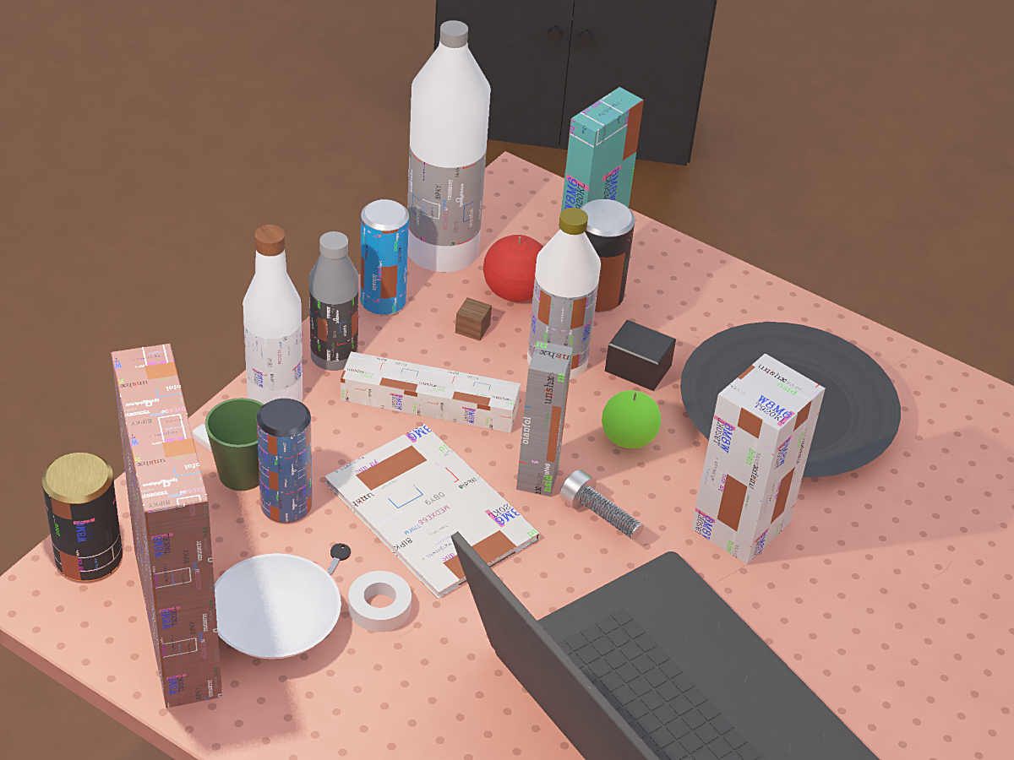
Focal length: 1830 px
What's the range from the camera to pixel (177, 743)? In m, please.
Roughly 1.67 metres.
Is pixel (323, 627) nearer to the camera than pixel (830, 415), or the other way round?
Pixel (323, 627) is closest.
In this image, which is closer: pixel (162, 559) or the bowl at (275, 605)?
Pixel (162, 559) is closer.
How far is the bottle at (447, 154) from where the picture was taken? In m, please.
2.05 metres or so.
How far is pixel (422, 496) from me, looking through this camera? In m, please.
It's 1.89 metres away.
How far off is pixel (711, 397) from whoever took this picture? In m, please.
Estimated at 2.03 metres.
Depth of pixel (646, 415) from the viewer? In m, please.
About 1.94 metres.
